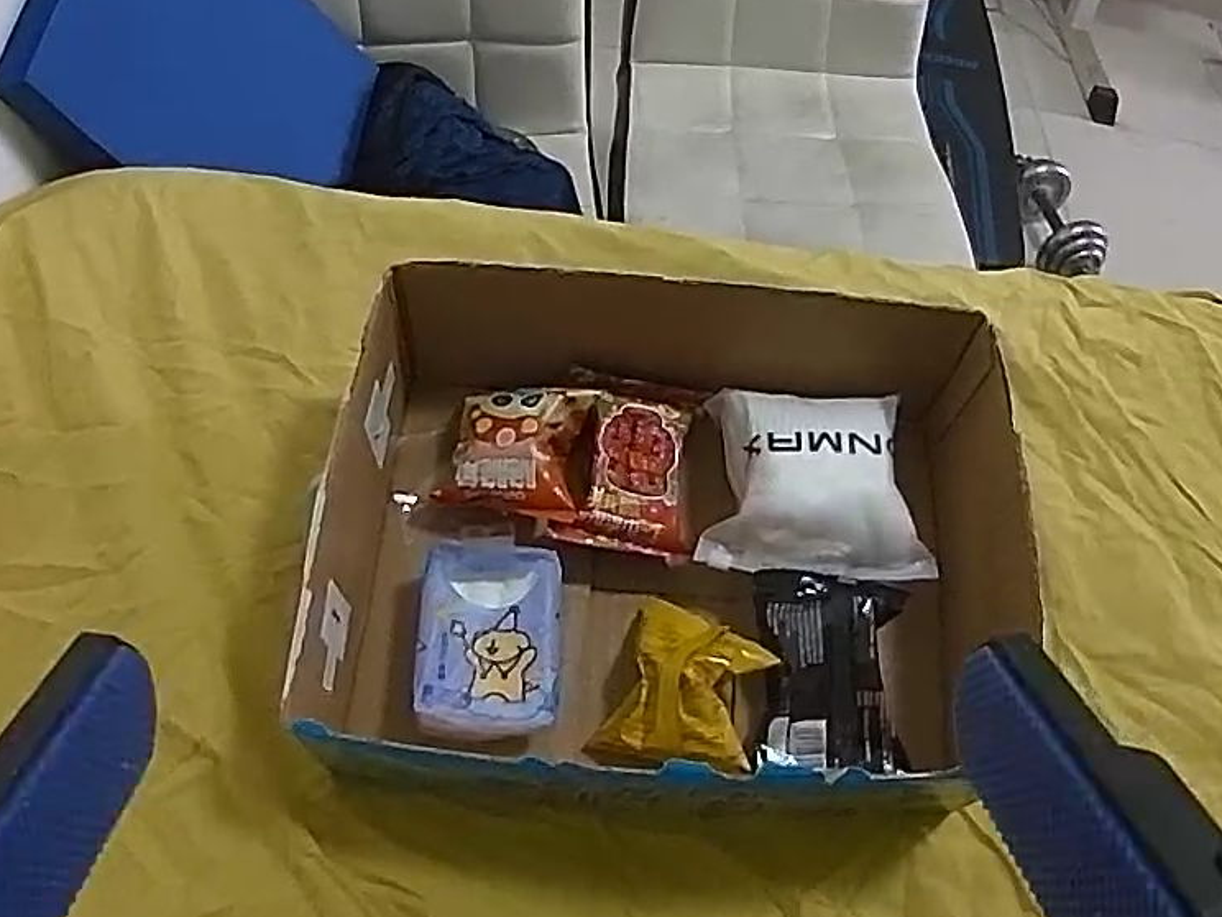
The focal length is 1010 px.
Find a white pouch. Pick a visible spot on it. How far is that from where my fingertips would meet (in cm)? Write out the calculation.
Where the fingertips would meet: at (540, 610), depth ≈ 13.1 cm
White pouch: at (812, 482), depth ≈ 50.2 cm
Forward = object depth − fingertip depth = 50.2 − 13.1 = 37.1 cm
Right of the fingertips ≈ 13.9 cm
Down from the fingertips ≈ 3.4 cm
Straight-line distance = √(forward² + right² + down²) = √(37.1² + 13.9² + 3.4²) = 39.8 cm
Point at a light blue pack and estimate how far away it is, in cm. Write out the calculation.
Pixel: (490, 659)
Opposite edges: (415, 634), (561, 640)
Size in pixels = √((561 − 415)² + (640 − 634)²) = 146 px
Physical size ≈ 7.2 cm
Distance = focal length × physical size ÷ size in pixels = 1010 × 7.2 ÷ 146 = 49.8 cm
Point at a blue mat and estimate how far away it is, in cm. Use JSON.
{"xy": [174, 22], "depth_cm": 78.8}
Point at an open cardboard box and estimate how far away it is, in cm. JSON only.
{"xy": [999, 457], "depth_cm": 47.8}
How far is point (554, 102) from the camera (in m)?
1.169
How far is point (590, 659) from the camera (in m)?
0.510
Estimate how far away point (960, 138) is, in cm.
162.8
